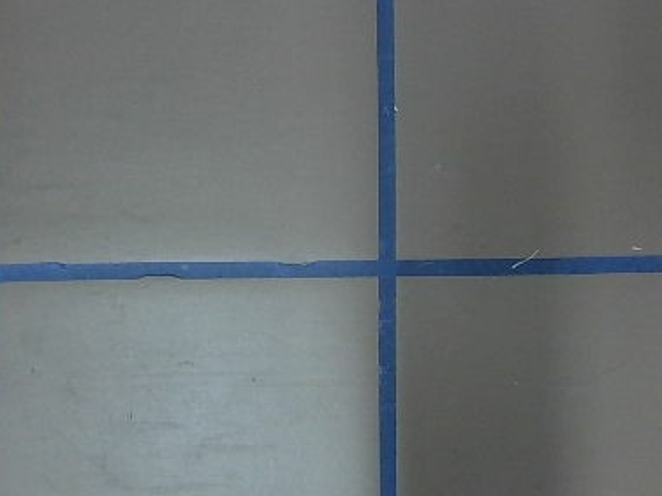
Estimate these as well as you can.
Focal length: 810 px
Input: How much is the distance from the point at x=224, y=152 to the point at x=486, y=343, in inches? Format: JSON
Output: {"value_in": 7.4}
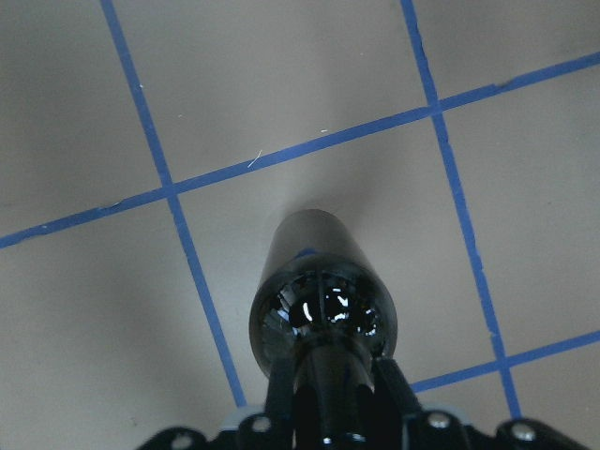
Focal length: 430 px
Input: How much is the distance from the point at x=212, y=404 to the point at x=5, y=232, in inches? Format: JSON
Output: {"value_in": 9.6}
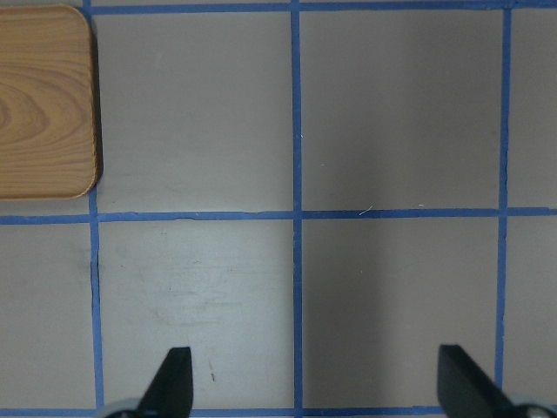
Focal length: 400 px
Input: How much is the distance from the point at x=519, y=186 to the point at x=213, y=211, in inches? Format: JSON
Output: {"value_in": 14.1}
